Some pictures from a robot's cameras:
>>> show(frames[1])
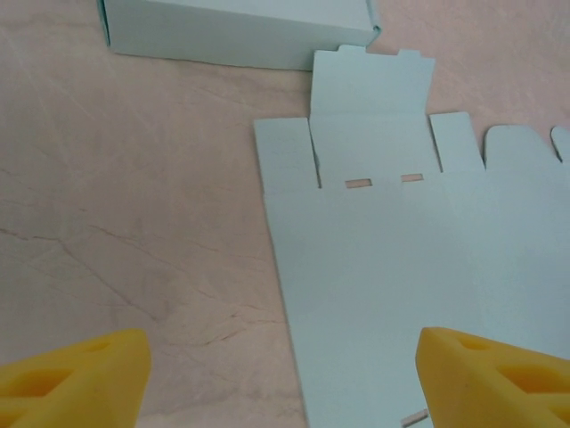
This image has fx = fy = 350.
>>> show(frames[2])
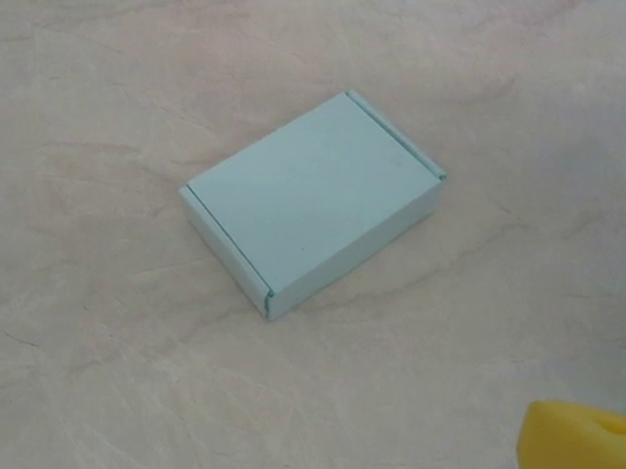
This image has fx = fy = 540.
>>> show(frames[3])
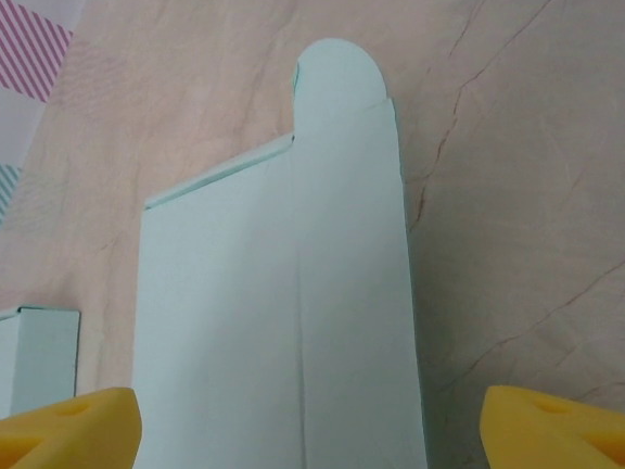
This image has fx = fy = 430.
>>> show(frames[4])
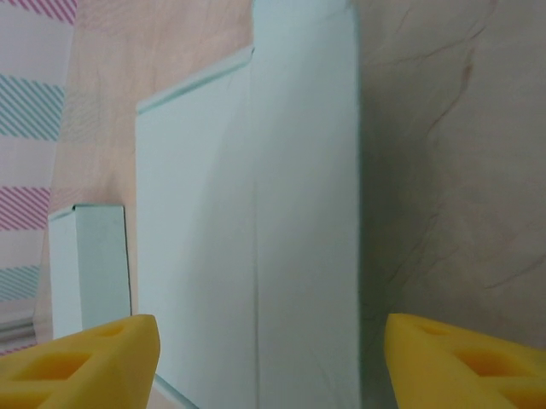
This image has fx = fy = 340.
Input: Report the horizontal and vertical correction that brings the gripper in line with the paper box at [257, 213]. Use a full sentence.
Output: The gripper is lined up with the paper box at [257, 213] once it moves 0.004m left and 0.020m up.
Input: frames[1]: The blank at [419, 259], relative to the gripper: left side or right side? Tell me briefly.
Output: The blank at [419, 259] lies to the gripper's right.
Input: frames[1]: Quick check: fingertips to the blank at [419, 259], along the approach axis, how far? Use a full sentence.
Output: Along the gripper's pointing direction, the blank at [419, 259] lies ahead of the fingertips by 0.128m.
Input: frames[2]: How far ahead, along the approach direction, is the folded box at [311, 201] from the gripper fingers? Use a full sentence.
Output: The gripper's remaining advance to be level with the folded box at [311, 201] is 0.262m.
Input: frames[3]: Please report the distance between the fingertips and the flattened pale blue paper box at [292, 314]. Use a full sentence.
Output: The distance separating the flattened pale blue paper box at [292, 314] from the fingertips is 0.049m.
